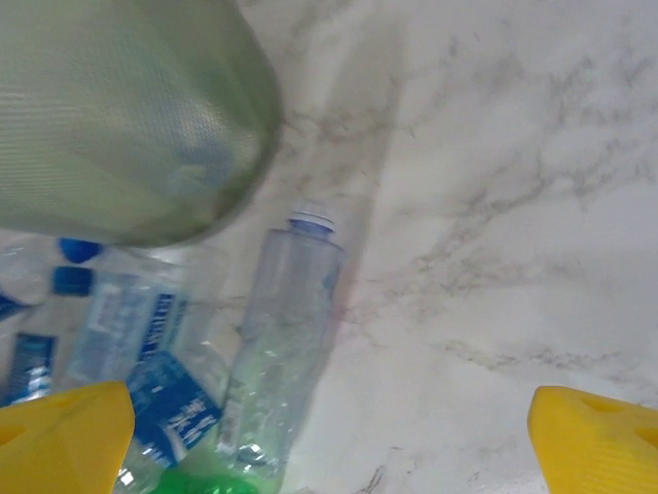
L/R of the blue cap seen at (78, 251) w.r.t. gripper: left
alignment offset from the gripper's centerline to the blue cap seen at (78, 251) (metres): left: 0.212 / down: 0.069
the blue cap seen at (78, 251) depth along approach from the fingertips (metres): 0.233
